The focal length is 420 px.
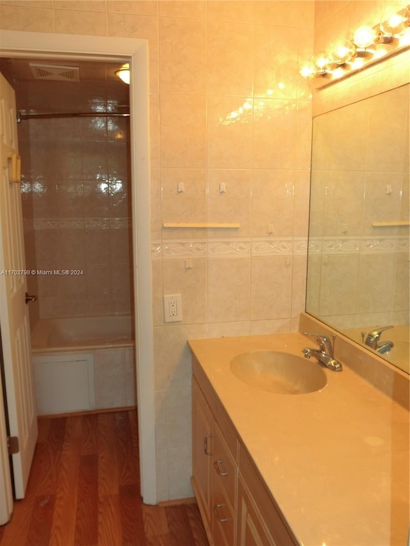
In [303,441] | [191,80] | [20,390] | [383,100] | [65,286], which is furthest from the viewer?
[65,286]

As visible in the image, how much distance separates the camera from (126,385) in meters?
3.13

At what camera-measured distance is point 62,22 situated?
1683mm

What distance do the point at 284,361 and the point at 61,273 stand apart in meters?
2.54

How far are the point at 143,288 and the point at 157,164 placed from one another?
1.83 feet

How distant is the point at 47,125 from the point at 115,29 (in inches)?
82.6

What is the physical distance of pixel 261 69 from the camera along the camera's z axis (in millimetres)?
1866

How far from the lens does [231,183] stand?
1.92 metres

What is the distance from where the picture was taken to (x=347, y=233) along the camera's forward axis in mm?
1751

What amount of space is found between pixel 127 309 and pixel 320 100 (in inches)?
105

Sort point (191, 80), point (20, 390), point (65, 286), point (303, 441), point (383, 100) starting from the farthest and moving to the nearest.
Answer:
point (65, 286) → point (20, 390) → point (191, 80) → point (383, 100) → point (303, 441)

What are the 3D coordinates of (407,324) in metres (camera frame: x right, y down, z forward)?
(0.66, 0.17, 1.36)

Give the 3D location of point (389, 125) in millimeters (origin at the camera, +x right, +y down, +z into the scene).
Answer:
(636, -511, 1438)

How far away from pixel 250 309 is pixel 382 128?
0.98 meters

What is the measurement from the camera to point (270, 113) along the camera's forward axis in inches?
75.0

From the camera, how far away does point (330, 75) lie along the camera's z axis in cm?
177

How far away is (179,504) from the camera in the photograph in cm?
214

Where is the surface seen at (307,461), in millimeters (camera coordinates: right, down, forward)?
(264, 488, 1075)

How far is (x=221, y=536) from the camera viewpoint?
155 centimetres

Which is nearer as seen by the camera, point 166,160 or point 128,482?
point 166,160

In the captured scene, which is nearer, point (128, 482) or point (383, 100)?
point (383, 100)

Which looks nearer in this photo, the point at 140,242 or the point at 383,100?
the point at 383,100

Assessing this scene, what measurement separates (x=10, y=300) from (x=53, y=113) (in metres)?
2.08
